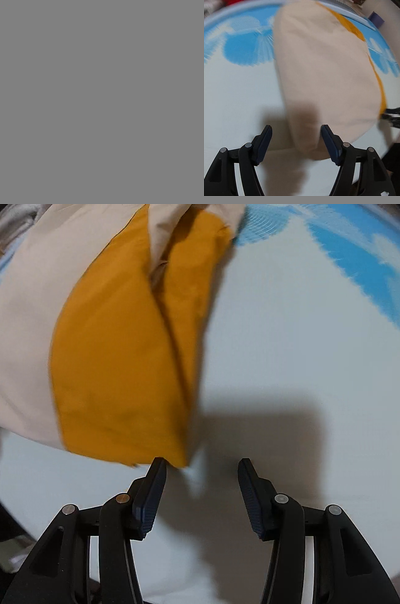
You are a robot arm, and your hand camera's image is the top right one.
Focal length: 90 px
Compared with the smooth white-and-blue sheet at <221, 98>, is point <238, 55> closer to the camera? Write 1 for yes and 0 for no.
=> 0
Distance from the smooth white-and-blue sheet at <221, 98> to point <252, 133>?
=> 11.7 cm
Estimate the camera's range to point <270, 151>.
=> 16.3 cm
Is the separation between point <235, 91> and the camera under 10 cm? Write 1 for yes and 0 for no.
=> 0
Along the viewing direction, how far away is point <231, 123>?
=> 15.6 cm
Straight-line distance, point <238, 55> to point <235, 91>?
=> 10.9 cm
